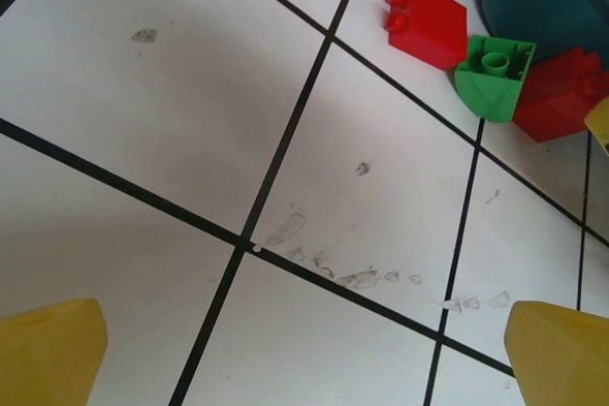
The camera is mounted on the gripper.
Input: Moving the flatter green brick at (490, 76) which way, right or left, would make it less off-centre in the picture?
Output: left
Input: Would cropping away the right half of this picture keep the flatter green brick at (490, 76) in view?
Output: no
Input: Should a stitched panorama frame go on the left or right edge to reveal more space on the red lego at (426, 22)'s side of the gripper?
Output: right
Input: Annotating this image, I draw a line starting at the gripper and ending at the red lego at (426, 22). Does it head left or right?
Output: right
